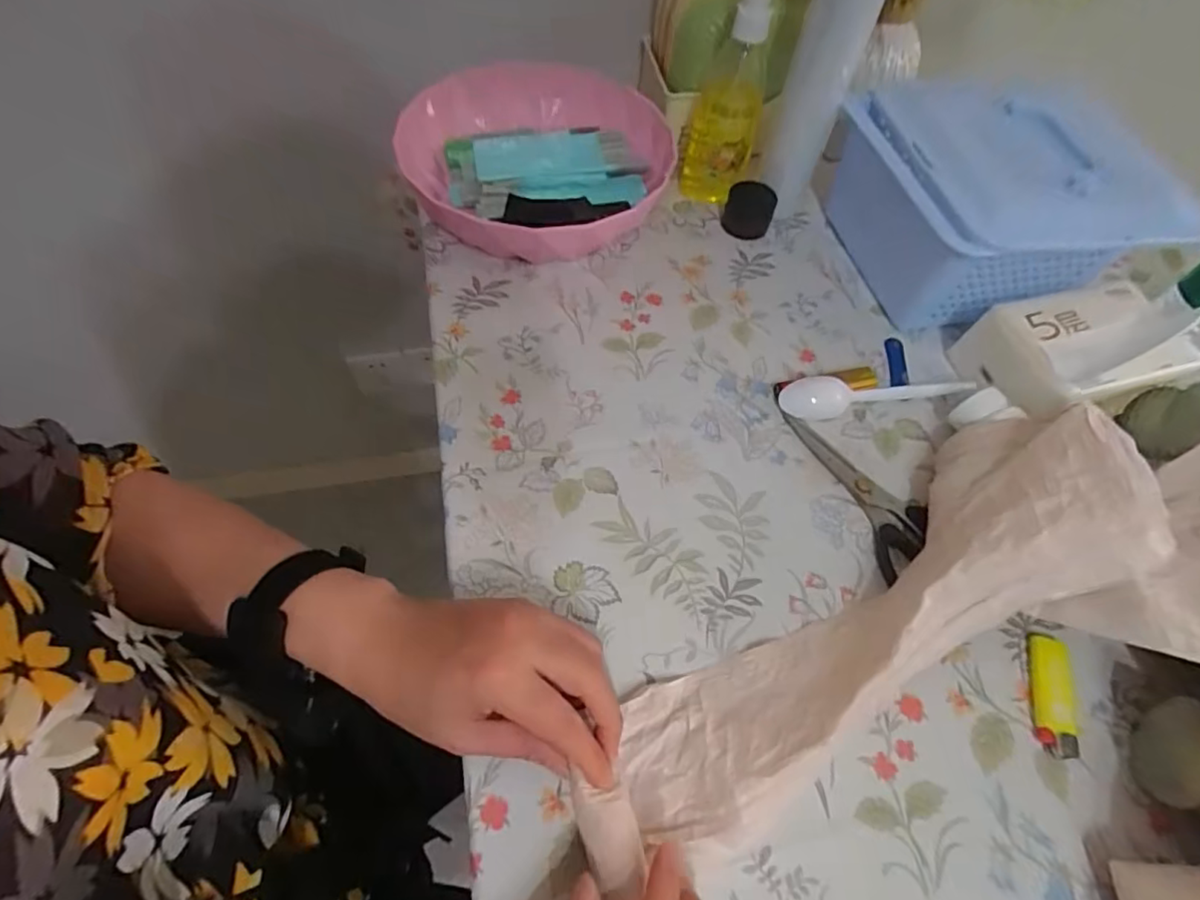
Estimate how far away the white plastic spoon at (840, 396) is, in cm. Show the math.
Edge pixels: (778, 402), (976, 385)
Actual size across the view ≈ 15.3 cm
Apparent size = √((976 − 778)² + (402 − 385)²) = 199 px
Focal length ≈ 580 px
Distance from the camera = focal length × actual size ÷ apparent size = 580 × 15.3 ÷ 199 = 44.6 cm
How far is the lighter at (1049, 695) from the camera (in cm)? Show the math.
Edge pixels: (1049, 634), (1057, 758)
Actual size across the view ≈ 7.3 cm
Apparent size = √((1057 − 1049)² + (758 − 634)²) = 124 px
Distance from the camera = focal length × actual size ÷ apparent size = 580 × 7.3 ÷ 124 = 34.1 cm
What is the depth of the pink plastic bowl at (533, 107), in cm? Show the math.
Edge pixels: (396, 162), (675, 162)
Actual size across the view ≈ 25.5 cm
Apparent size = 675 − 396 = 279 px
Distance from the camera = focal length × actual size ÷ apparent size = 580 × 25.5 ÷ 279 = 53.0 cm
